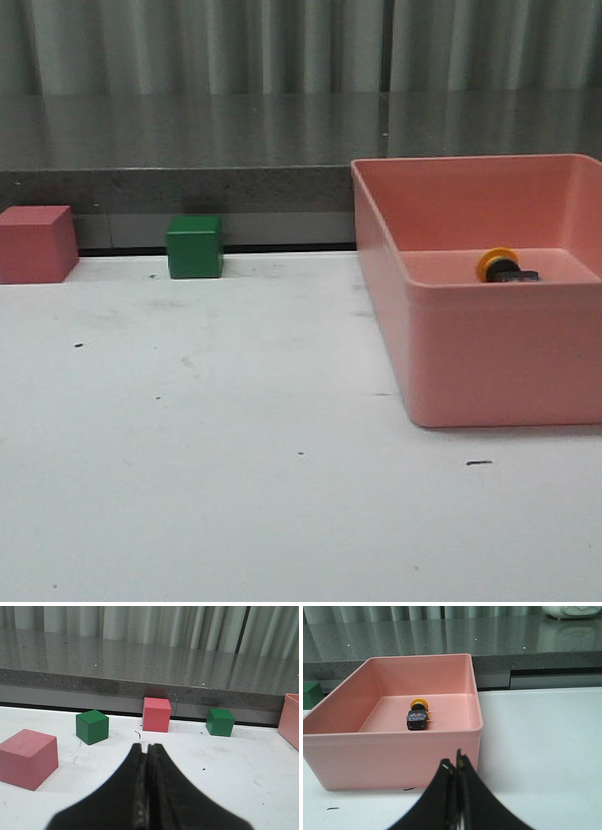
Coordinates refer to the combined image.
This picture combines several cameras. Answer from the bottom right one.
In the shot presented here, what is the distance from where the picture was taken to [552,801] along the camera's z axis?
298mm

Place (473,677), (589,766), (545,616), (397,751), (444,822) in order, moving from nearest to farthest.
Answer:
(444,822)
(397,751)
(589,766)
(473,677)
(545,616)

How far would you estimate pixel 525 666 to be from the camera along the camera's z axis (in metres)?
0.553

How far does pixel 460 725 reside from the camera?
18.09 inches

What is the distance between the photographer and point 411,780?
31.5 cm

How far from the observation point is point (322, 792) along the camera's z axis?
329 millimetres

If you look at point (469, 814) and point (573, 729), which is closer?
point (469, 814)

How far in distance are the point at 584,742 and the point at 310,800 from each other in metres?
0.434

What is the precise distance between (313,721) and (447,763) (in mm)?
293

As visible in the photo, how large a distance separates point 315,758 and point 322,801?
6.5cm

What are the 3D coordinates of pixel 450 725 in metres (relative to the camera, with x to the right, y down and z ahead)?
(-0.001, 0.025, 0.462)

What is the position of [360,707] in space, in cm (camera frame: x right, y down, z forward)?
(-18.4, -0.9, 46.9)

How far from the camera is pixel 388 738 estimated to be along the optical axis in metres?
0.275

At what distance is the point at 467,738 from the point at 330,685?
47.2 cm

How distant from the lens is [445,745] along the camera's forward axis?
0.279 m

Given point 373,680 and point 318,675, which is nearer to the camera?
point 373,680

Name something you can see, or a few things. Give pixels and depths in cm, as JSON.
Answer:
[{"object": "button", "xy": [418, 715], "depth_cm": 43.6}]

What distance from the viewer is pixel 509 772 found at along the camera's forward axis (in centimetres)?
34.4
